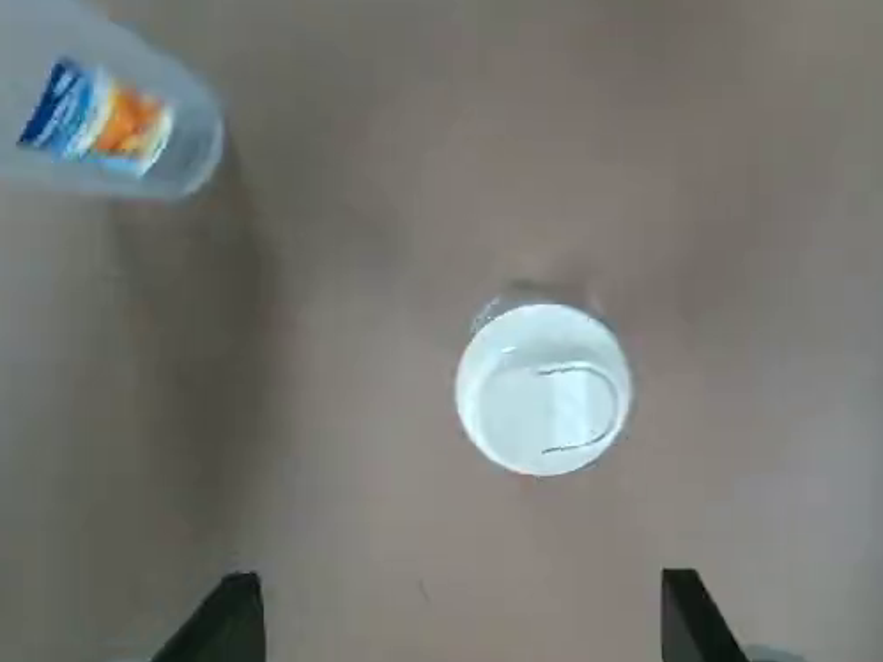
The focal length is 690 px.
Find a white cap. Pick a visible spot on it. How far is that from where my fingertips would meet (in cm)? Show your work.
Where the fingertips would meet: pixel (469, 575), depth ≈ 15.6 cm
White cap: pixel (542, 390), depth ≈ 20.2 cm
Forward = object depth - fingertip depth = 20.2 - 15.6 = 4.6 cm
Right of the fingertips ≈ 1.9 cm
Down from the fingertips ≈ -3.9 cm
Total distance = sqrt(forward^2 + right^2 + down^2) = sqrt(4.6^2 + 1.9^2 + (-3.9)^2) = 6.3 cm
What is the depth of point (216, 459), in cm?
45.9
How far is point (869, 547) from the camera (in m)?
0.476
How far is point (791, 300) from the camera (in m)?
0.458
